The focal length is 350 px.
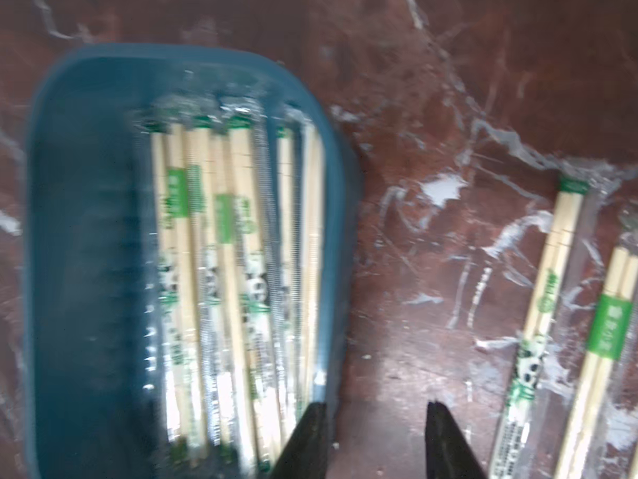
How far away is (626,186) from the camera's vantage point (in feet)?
0.463

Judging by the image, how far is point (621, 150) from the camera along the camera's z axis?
140 millimetres

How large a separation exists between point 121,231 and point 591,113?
264mm

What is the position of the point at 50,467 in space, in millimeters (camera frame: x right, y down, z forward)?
(-143, 114, 226)

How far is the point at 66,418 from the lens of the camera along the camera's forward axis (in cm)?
23.1

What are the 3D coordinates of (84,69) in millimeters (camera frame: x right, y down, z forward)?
(-105, -73, 176)

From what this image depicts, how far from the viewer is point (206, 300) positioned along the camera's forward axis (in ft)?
0.770

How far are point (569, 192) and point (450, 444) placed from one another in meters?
0.129

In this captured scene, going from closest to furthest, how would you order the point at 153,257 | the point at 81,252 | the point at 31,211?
the point at 31,211, the point at 81,252, the point at 153,257

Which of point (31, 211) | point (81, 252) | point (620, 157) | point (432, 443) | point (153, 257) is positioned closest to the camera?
point (432, 443)

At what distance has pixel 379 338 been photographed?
202 mm

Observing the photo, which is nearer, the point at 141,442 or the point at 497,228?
the point at 497,228

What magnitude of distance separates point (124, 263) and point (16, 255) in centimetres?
13.8

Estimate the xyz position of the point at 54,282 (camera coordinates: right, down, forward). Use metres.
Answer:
(-0.136, 0.020, 0.213)

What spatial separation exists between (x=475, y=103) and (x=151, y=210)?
0.201m

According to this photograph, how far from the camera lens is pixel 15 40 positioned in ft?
0.937

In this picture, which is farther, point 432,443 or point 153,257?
point 153,257

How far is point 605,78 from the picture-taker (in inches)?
5.43

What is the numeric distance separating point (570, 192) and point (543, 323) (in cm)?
6.0

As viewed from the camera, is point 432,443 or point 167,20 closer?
point 432,443

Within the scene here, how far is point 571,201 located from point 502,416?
0.354 feet

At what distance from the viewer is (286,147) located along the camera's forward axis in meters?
0.198

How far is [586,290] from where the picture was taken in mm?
155
